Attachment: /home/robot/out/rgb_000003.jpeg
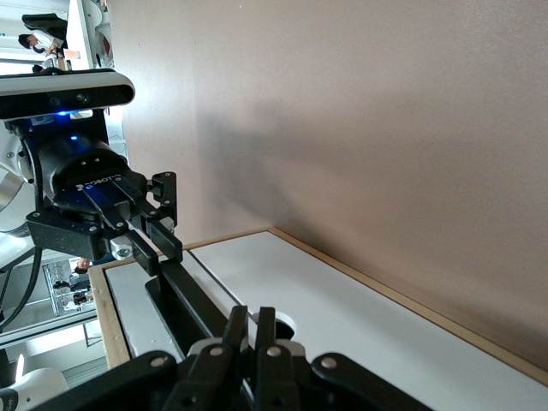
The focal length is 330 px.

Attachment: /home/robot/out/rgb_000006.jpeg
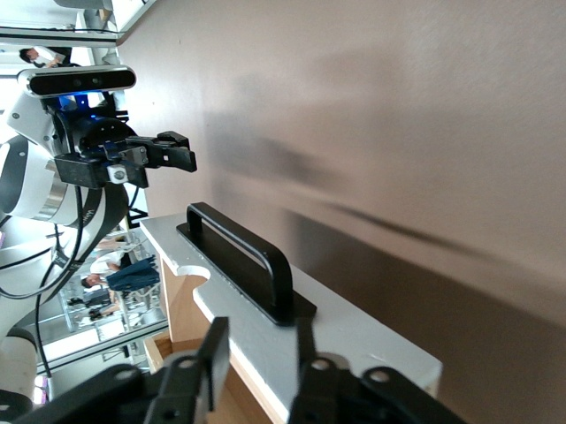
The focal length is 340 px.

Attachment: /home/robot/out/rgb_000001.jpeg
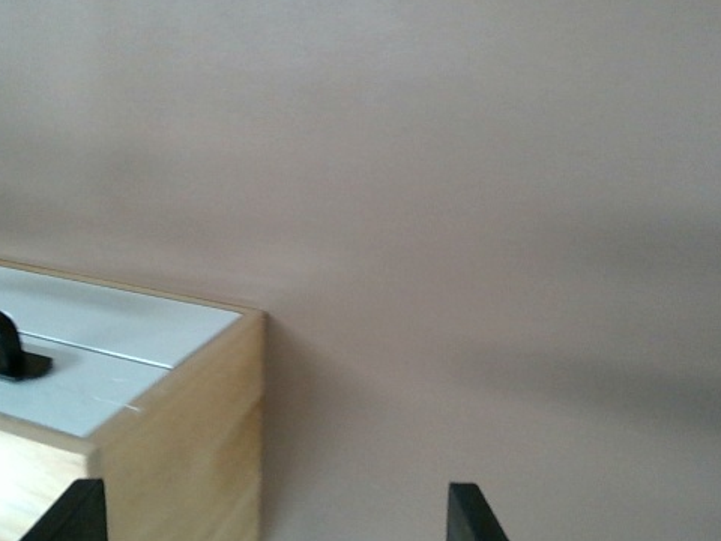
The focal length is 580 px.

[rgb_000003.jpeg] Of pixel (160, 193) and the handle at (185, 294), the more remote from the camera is pixel (160, 193).
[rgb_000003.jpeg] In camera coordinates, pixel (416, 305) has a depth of 24.0 centimetres.
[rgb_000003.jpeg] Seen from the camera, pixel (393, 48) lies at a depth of 22.4 centimetres.
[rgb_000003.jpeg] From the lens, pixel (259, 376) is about 10.5 centimetres away.
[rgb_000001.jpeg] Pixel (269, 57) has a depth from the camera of 39.3 centimetres.
